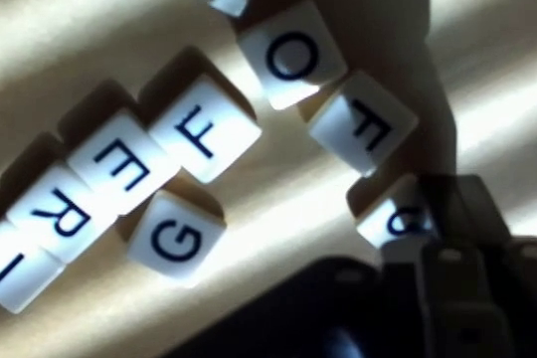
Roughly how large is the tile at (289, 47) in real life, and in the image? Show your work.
Physical span ~ 1.9 cm
Edge pixels: (273, 17), (313, 92)
Apparent span = sqrt((313 - 273)**2 + (92 - 17)**2) = 85 px
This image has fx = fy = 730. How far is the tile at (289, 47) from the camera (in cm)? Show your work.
Depth = focal length * physical span / apparent span = 730 * 1.9 / 85 = 16.3 cm
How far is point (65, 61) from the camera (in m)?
0.16
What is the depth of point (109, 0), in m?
0.15
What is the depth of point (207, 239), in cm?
16.9
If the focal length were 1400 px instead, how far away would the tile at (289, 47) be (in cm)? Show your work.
Depth = focal length * physical span / apparent span = 1400 * 1.9 / 85 = 31.3 cm
